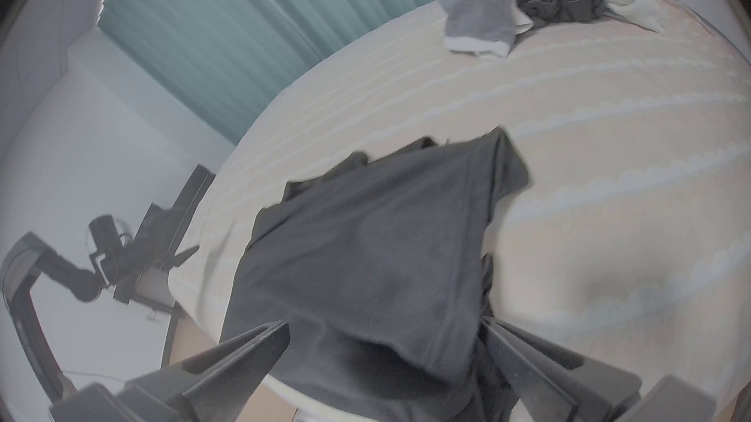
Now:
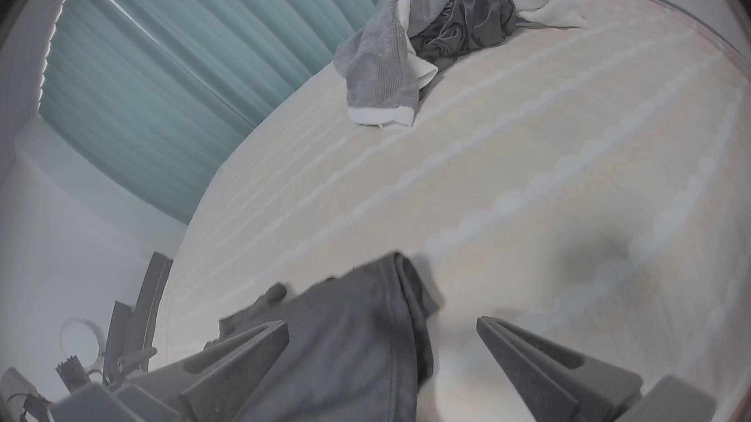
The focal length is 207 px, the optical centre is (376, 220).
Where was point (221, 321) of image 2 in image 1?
[289, 184]
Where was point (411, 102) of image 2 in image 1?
[508, 40]
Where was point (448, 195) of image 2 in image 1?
[536, 100]
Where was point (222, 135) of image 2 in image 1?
[289, 64]
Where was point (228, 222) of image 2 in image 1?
[297, 125]
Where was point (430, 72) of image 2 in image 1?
[527, 24]
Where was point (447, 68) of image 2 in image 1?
[540, 28]
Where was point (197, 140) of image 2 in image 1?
[263, 65]
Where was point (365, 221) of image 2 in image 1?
[460, 110]
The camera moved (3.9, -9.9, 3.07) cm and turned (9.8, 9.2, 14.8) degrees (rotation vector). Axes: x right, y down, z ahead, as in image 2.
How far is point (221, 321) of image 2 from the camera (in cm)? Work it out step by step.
Same point in image 1: (289, 184)
Lens distortion: too large to triangulate
Depth ≈ 21.3 cm
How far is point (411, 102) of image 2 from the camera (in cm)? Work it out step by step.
Same point in image 1: (508, 40)
Lens distortion: too large to triangulate
Depth ≈ 23.5 cm
